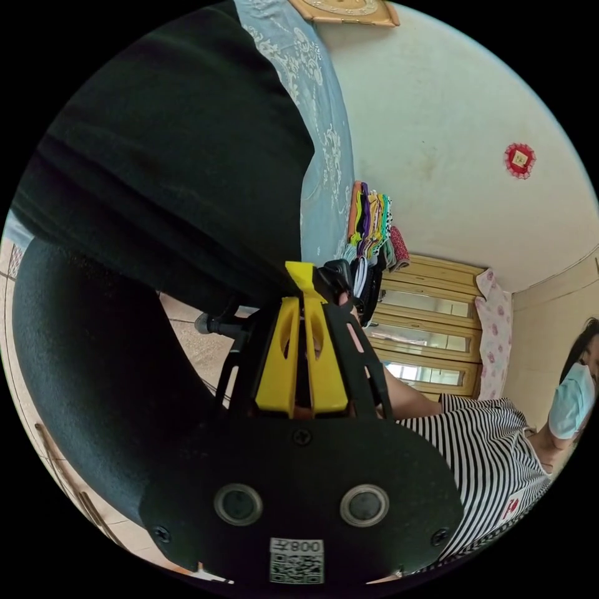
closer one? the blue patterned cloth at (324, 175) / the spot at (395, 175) The blue patterned cloth at (324, 175) is nearer.
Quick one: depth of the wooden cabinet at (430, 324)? Roughly 1720 millimeters from the viewpoint.
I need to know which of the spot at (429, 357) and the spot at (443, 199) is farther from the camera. The more distant is the spot at (429, 357).
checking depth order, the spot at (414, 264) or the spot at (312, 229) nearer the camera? The spot at (312, 229), by the look of it.
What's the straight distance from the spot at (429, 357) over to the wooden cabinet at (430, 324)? Straight line: 384 millimeters.
